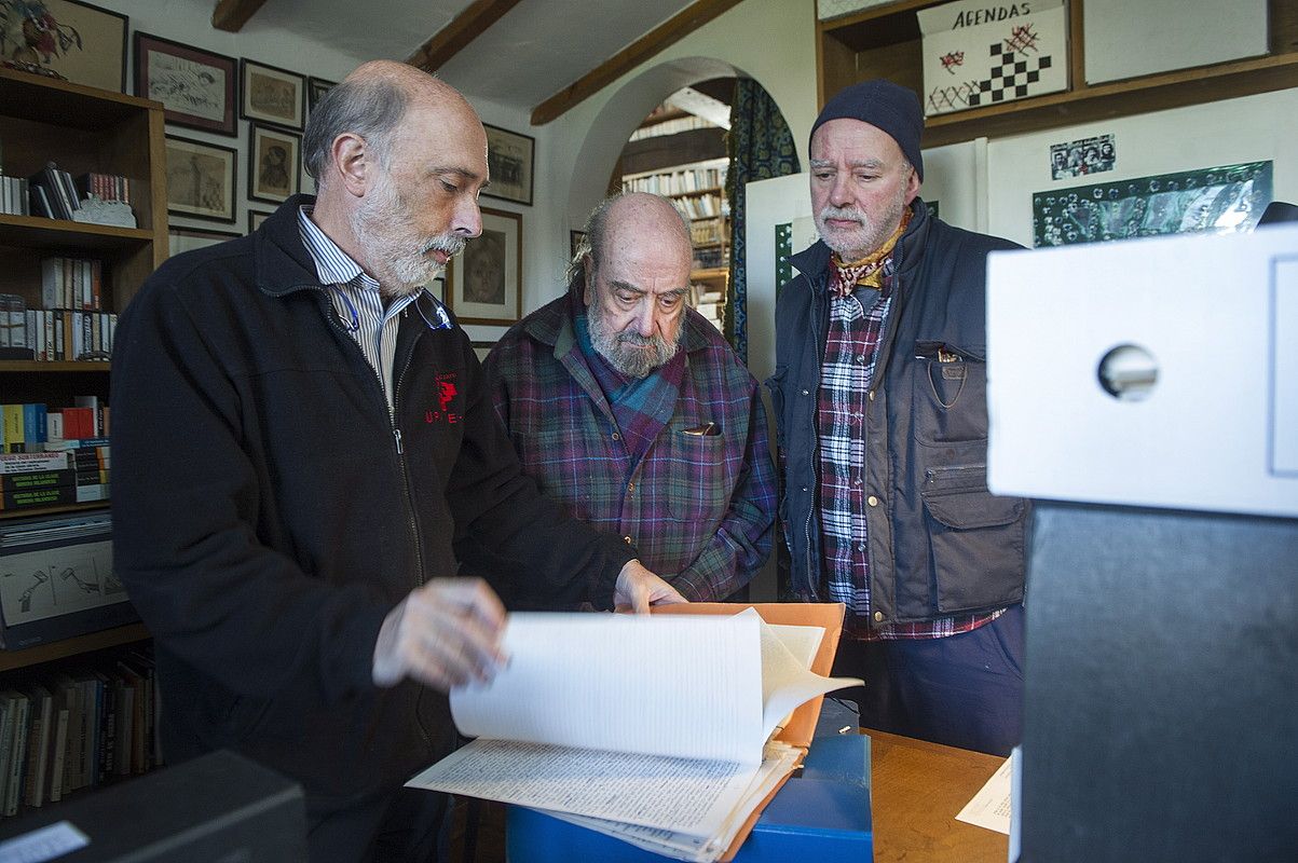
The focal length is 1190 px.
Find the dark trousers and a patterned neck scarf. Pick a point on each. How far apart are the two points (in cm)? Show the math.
Dark trousers: at (942, 685), depth ≈ 157.9 cm
Patterned neck scarf: at (866, 265), depth ≈ 166.3 cm
Offset across the image ≈ 57.8 cm
Depth offset = 166.3 - 157.9 = 8.4 cm
Distance = √(offset across the image² + depth offset²) = √(57.8² + 8.4²) = 58.4 cm
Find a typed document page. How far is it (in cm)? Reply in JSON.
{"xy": [625, 685], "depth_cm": 97.8}
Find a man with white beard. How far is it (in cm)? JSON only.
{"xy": [897, 438], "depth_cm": 156.1}
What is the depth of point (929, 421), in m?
1.551
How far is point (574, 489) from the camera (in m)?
1.573
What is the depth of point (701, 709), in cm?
97.9
